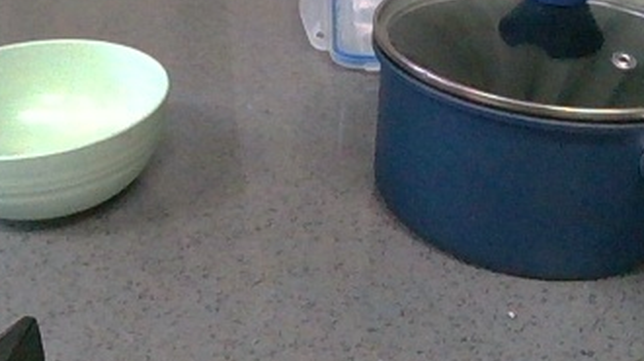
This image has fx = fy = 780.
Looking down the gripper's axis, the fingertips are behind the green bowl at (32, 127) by 30.8 centimeters.
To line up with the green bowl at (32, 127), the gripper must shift left.
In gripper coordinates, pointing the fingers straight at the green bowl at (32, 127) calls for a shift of 14.9 centimeters left and 12.8 centimeters down.
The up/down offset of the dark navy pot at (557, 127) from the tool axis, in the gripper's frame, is 6.5 centimeters down.
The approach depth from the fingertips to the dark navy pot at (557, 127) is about 18.6 centimeters.
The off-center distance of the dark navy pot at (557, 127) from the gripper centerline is 9.5 centimeters right.
